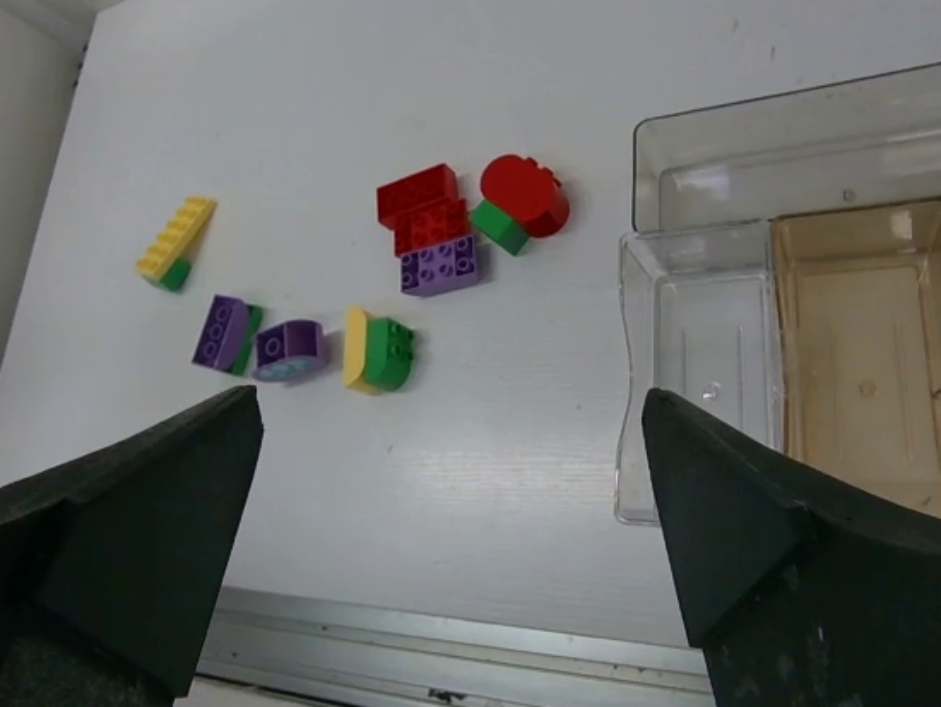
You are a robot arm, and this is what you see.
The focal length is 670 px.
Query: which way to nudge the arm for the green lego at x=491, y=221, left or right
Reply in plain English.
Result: To reach the green lego at x=491, y=221, the hand has to go right.
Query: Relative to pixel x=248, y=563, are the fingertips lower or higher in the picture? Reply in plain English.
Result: In the picture, the fingertips appear higher than pixel x=248, y=563.
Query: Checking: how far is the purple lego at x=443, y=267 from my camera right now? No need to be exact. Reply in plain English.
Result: The purple lego at x=443, y=267 lies at roughly 49 centimetres from the camera.
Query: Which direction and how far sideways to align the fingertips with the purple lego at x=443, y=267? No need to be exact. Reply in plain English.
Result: The side-to-side move that centers the gripper on the purple lego at x=443, y=267 is 2 centimetres to the left.
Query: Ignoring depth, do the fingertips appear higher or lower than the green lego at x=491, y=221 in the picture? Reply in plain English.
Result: In the picture, the fingertips appear lower than the green lego at x=491, y=221.
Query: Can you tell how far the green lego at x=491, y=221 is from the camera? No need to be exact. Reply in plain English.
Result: The green lego at x=491, y=221 is at a depth of 47 centimetres.
